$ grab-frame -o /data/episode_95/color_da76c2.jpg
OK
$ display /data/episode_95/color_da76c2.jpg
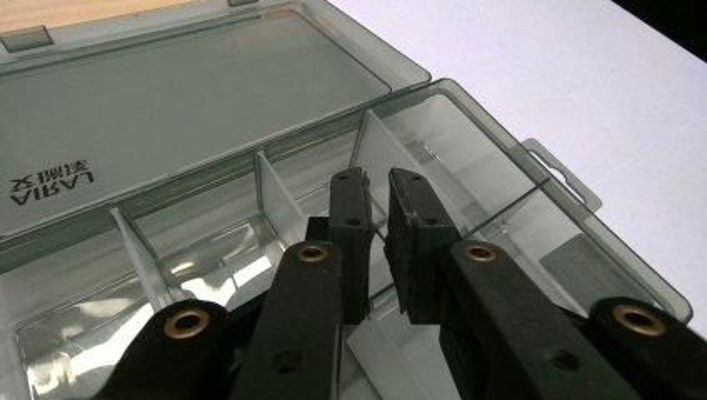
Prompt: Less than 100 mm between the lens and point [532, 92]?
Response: no

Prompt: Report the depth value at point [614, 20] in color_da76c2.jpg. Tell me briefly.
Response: About 330 mm.

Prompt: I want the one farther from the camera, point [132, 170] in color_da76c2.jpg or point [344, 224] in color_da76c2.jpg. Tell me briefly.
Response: The farther one is point [132, 170] in color_da76c2.jpg.

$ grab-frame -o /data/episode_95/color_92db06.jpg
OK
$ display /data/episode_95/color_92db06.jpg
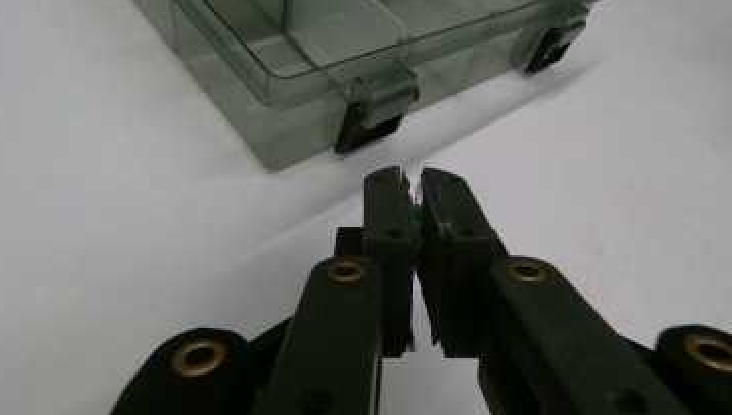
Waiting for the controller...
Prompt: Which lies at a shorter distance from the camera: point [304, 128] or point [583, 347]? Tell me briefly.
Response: Point [583, 347], it seems.

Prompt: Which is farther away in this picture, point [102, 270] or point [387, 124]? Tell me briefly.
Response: Point [387, 124] is the farther one.

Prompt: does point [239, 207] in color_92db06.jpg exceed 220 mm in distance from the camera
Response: no

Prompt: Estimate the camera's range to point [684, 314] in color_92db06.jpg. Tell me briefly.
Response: Looks like 155 mm.

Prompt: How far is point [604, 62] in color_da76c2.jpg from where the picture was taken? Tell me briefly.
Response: Depth: 286 mm.

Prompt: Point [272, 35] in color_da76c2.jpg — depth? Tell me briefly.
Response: The depth is 218 mm.

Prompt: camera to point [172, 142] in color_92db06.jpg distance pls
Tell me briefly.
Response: Depth: 147 mm.

